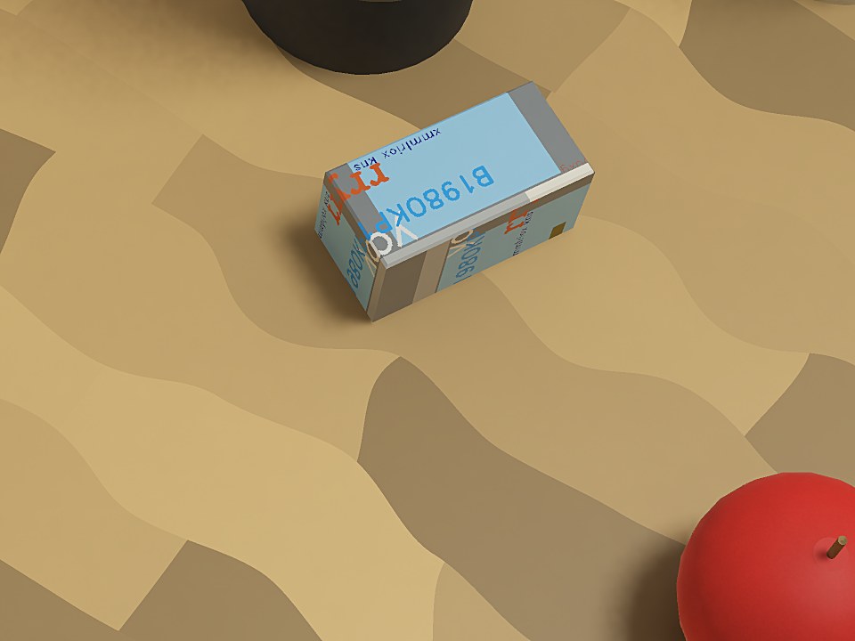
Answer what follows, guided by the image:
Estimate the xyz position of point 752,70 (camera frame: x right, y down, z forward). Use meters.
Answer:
(0.103, -0.079, 0.736)

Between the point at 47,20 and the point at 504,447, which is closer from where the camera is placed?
the point at 504,447

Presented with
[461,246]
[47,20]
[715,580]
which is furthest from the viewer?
[47,20]

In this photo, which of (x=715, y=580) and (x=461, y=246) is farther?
(x=461, y=246)

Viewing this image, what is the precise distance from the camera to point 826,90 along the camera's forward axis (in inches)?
28.98

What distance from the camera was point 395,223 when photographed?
2.142ft

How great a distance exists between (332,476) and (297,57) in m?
0.14

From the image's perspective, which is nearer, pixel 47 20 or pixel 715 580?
pixel 715 580

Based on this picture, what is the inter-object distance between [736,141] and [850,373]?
0.08m

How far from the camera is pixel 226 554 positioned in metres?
0.64

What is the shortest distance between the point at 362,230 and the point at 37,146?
10.8 centimetres

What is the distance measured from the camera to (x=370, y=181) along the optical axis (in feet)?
2.16

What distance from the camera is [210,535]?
0.64 meters

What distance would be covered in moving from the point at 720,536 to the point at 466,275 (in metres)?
0.12

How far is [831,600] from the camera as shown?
1.947ft

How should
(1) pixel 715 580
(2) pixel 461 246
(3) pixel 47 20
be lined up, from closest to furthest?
(1) pixel 715 580, (2) pixel 461 246, (3) pixel 47 20

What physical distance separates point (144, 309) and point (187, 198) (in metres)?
0.04

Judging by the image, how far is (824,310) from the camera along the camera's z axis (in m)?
0.70

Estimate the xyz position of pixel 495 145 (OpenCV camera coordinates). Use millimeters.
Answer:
(20, -51, 669)

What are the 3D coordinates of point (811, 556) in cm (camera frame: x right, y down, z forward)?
(9.9, 6.1, 59.7)

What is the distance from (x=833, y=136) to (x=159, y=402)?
23.1 centimetres

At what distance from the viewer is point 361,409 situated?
0.67 metres

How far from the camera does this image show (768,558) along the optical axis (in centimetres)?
59.8
